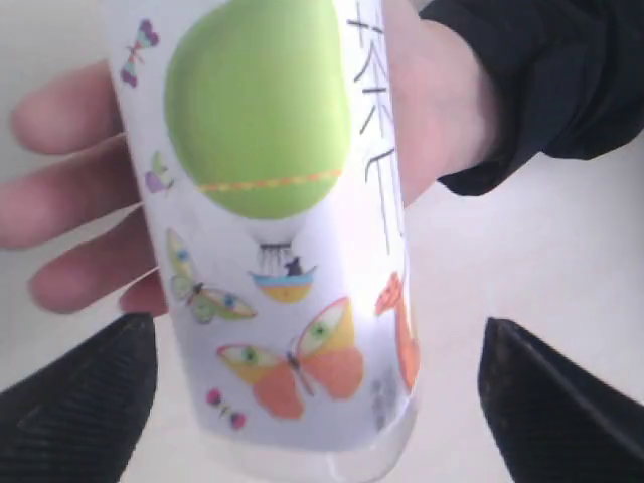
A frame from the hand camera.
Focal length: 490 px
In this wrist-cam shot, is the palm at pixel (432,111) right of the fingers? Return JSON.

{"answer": true}

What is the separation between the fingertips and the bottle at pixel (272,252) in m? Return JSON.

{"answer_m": 0.039}

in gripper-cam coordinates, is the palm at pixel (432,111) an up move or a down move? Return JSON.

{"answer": "up"}

